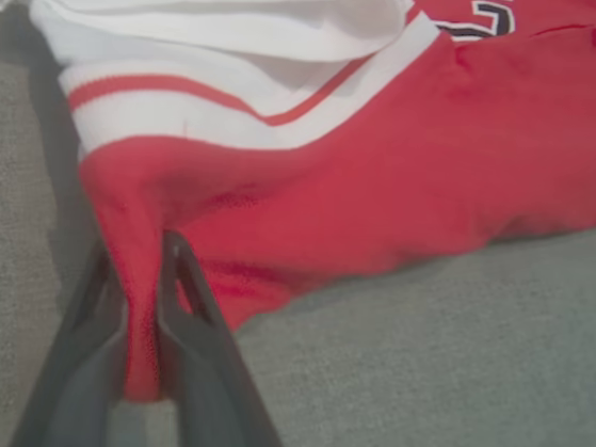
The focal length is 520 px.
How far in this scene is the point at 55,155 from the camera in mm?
142

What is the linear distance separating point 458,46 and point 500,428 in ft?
0.444

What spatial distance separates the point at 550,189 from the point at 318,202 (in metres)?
0.094

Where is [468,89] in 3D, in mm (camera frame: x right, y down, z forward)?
(61, -50, 215)

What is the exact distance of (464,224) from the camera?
7.37 inches

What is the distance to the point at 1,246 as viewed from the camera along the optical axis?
12.7 cm

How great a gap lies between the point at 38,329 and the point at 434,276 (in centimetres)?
12.5

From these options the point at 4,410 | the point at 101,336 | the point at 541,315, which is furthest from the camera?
the point at 541,315

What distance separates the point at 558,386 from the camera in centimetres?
19.8

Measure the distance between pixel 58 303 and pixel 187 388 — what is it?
7.5cm

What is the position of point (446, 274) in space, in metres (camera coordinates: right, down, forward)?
(0.047, 0.017, 0.190)

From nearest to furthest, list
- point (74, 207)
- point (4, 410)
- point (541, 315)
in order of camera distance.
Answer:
point (4, 410) → point (74, 207) → point (541, 315)

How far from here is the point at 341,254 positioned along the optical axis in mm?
161

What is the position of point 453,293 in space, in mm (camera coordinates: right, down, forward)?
(48, 23, 189)

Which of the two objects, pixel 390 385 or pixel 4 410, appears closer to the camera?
pixel 4 410

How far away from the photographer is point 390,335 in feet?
0.568

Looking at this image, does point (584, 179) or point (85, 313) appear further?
point (584, 179)

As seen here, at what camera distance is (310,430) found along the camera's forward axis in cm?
15.3

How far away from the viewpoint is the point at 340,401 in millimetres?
159

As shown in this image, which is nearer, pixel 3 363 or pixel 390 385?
pixel 3 363

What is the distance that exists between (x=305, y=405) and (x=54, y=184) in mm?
95

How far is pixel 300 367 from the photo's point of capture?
15.6cm
